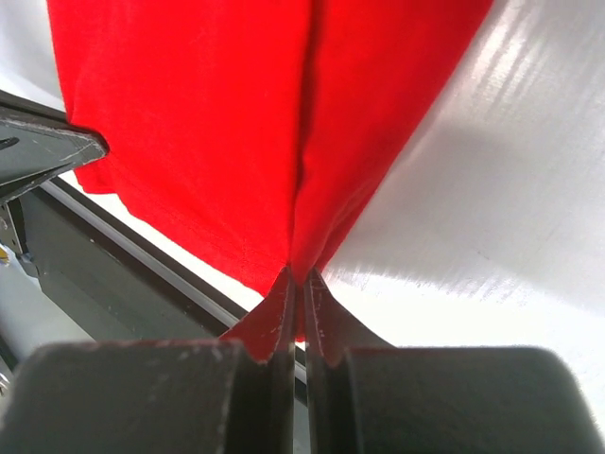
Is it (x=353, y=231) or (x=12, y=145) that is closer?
(x=353, y=231)

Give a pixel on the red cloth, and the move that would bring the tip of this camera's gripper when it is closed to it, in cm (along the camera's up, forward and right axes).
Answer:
(236,123), offset (5.8, -1.1, -2.4)

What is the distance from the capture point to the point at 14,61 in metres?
0.223

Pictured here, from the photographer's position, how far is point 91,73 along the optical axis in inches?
6.61

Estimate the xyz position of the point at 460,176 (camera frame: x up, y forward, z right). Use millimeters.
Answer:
(16, 108, 46)

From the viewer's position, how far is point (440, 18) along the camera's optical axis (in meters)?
0.092

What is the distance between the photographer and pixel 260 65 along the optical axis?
12.1 centimetres

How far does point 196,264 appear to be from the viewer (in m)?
0.203

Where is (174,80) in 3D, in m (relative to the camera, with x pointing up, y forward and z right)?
(0.060, 0.146, -0.052)

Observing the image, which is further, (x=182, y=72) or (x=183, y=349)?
(x=182, y=72)

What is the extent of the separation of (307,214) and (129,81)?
0.330 ft

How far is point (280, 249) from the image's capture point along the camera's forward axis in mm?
151

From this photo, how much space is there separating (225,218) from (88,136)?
0.083 metres

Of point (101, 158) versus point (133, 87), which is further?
point (101, 158)

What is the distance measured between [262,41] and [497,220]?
0.299 feet

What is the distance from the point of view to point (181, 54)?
139mm

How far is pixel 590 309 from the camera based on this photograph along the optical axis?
0.104m

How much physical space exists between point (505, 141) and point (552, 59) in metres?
0.021
